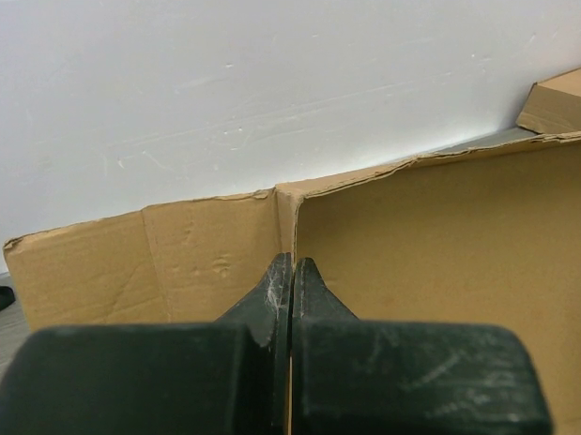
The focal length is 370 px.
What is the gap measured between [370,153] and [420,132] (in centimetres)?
8.3

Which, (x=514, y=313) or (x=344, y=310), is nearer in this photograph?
(x=344, y=310)

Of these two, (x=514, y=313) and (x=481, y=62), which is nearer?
(x=514, y=313)

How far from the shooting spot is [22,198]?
0.369 m

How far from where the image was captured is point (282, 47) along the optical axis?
1.261ft

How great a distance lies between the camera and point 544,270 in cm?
20.8

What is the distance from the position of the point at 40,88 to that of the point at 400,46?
38.0 cm

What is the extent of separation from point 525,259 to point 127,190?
376 mm

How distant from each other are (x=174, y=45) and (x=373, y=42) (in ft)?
0.724

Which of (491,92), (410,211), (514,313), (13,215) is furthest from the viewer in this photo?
(491,92)

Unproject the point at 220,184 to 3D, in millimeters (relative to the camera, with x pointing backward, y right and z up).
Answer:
(-445, -85, 40)

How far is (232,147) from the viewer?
42.6cm

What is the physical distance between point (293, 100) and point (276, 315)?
1.212ft

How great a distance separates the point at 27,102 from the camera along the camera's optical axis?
0.327 meters

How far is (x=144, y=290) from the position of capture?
178 millimetres

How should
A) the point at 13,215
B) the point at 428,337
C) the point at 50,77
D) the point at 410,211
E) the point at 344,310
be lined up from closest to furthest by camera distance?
the point at 428,337
the point at 344,310
the point at 410,211
the point at 50,77
the point at 13,215

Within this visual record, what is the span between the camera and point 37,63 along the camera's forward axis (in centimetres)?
31.3

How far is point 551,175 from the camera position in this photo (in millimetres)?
189

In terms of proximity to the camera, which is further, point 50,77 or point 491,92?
point 491,92

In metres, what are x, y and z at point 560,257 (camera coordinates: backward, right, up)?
(-0.207, 0.155, -0.023)

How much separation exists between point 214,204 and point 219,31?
0.826 feet

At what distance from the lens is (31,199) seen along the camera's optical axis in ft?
1.224

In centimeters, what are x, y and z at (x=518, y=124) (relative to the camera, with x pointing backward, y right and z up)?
(-55.3, 34.8, 14.2)
